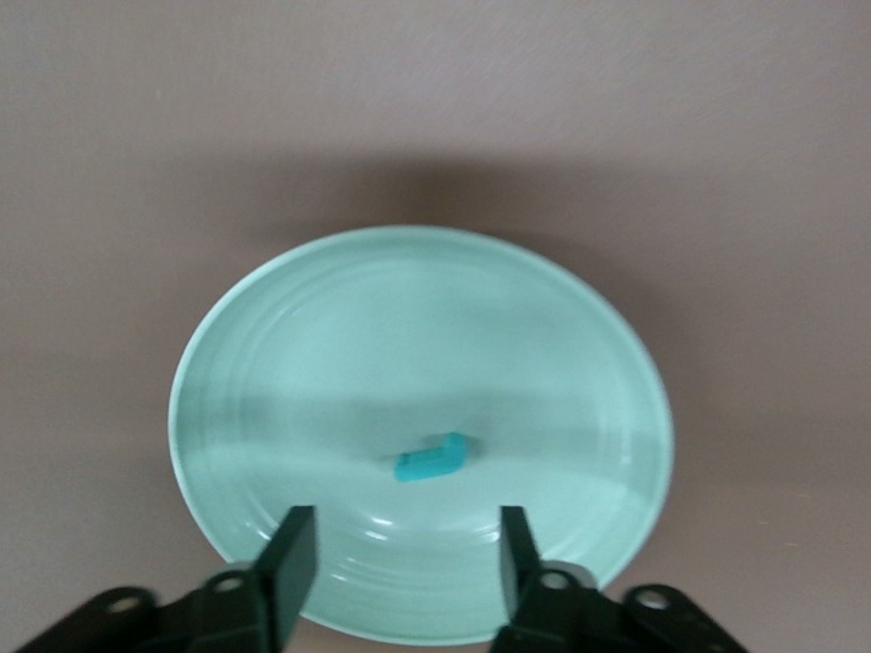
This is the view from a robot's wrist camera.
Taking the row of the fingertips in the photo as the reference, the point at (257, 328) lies above it.
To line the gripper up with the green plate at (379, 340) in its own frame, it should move 1.4cm left and 5.5cm up.
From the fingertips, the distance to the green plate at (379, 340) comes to 7.7cm.
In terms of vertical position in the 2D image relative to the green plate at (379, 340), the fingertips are further down.
